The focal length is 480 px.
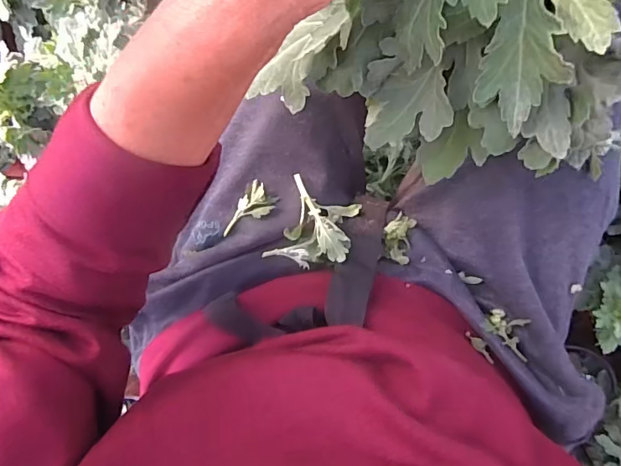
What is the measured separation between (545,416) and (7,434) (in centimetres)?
36.9

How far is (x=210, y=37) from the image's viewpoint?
16.5cm

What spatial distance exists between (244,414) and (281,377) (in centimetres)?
3.5

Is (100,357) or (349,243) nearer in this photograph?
(100,357)

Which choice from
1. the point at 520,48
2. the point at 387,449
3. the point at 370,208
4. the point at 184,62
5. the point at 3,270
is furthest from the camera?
the point at 370,208

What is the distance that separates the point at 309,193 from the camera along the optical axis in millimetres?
405

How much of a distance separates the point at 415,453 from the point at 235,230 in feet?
0.709

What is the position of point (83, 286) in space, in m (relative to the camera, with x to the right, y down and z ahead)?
(-0.121, 0.028, 0.246)

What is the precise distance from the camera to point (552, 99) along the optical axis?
0.815 feet

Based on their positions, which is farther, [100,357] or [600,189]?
[600,189]

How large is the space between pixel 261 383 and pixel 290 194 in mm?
161

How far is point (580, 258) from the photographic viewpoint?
0.389 m

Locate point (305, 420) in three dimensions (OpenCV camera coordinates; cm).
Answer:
(-0.3, 11.4, 28.9)

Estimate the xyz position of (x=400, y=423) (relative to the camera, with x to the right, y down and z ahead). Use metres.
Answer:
(0.055, 0.118, 0.299)

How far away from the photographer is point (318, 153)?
399mm

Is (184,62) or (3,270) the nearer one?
(184,62)

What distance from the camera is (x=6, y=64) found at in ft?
1.768

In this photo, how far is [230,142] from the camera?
39.3cm

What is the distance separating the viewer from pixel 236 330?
365mm

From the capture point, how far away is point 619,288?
1.584ft

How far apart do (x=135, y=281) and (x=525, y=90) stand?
0.753ft

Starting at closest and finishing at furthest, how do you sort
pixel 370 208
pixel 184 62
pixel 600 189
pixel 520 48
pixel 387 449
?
1. pixel 184 62
2. pixel 520 48
3. pixel 387 449
4. pixel 600 189
5. pixel 370 208

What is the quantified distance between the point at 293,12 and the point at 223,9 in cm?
2.4
